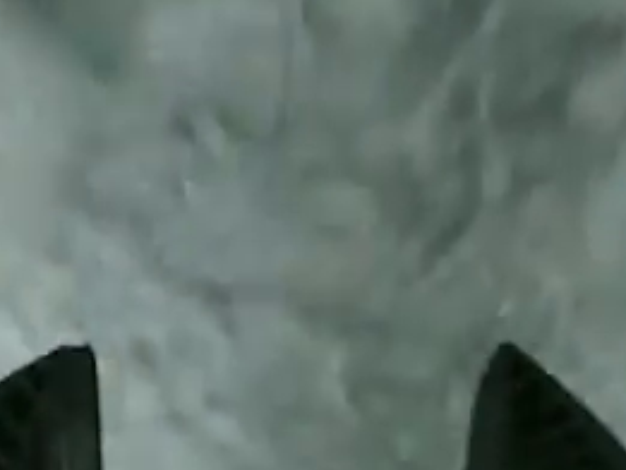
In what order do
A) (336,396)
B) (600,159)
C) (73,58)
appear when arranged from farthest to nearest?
(336,396) → (600,159) → (73,58)

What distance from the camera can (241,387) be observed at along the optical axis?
171 mm

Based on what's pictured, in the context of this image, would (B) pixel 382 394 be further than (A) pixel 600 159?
Yes

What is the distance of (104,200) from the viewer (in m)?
0.144

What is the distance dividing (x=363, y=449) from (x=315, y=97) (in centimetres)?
7.0

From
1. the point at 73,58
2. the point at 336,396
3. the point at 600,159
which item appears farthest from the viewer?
the point at 336,396

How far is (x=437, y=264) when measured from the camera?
161 millimetres

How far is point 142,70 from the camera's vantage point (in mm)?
133

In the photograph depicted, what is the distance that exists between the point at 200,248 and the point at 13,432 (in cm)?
4.9

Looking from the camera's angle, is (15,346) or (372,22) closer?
(372,22)

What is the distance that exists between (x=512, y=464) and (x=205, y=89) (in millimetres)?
59

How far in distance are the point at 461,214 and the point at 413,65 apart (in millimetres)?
26

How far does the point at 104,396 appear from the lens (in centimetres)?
16.8

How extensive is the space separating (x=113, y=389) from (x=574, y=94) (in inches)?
3.14

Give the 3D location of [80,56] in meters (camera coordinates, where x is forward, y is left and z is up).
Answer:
(0.130, 0.028, 0.022)

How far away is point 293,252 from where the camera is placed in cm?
15.5

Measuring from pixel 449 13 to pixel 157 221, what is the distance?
1.86 inches

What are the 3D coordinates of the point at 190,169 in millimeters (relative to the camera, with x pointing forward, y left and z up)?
(143, 16, 9)

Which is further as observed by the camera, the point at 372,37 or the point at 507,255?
the point at 507,255

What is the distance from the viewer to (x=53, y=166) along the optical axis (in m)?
0.139

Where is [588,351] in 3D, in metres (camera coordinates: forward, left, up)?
(0.178, -0.042, -0.018)

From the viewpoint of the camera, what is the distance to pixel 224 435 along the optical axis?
177 mm

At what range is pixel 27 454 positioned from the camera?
0.353 ft
